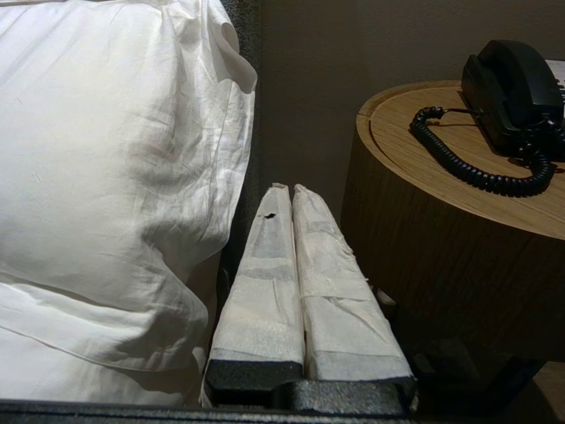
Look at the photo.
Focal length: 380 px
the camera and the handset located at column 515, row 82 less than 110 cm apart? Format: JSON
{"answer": true}
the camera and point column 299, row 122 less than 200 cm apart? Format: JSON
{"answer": true}
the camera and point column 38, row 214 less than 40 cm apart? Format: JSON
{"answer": true}
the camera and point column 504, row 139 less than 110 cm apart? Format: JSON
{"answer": true}
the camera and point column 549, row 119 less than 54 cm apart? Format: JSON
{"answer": true}
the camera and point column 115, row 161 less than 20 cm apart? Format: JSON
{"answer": false}
